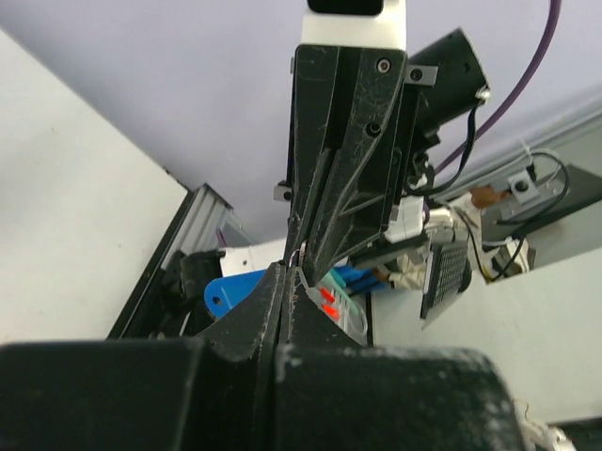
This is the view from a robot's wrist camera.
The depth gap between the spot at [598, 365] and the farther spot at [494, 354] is 34.4 centimeters.
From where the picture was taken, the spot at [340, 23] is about 20.1 centimeters away.
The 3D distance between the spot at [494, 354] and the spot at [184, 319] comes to 213.7 centimeters.
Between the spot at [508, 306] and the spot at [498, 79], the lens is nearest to the spot at [498, 79].
